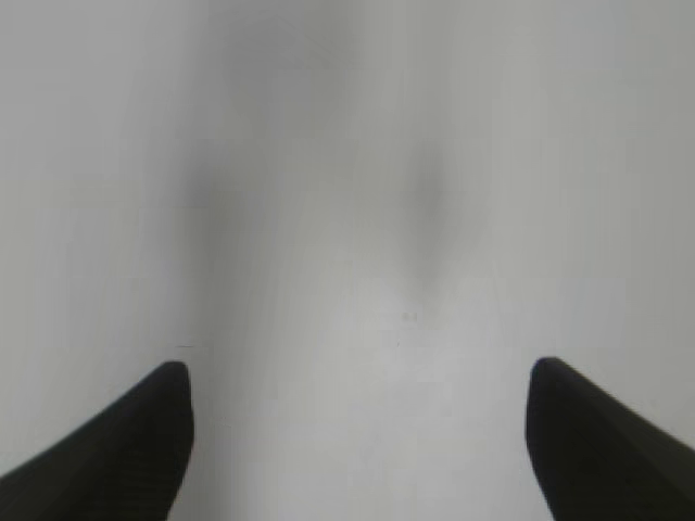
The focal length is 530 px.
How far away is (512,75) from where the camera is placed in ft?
0.775

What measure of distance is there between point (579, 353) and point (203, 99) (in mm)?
206

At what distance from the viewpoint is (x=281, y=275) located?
0.823 feet

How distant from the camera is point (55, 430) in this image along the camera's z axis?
266mm

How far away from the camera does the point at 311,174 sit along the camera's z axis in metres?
0.247

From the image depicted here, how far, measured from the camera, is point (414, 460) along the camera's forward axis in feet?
0.822

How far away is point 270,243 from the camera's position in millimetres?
250

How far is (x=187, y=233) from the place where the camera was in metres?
0.254

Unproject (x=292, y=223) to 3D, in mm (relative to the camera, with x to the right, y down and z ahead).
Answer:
(-26, -9, 249)

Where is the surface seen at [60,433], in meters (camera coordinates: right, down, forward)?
(-0.142, 0.094, 0.267)

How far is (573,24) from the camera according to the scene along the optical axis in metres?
0.233

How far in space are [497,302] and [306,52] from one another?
0.143m

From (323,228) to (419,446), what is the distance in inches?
4.38

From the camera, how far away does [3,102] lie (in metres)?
0.258

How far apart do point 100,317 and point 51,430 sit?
0.207ft

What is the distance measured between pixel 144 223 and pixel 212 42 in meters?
0.090

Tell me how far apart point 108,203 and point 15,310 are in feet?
0.234

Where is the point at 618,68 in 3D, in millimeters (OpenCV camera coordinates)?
(117, -75, 232)
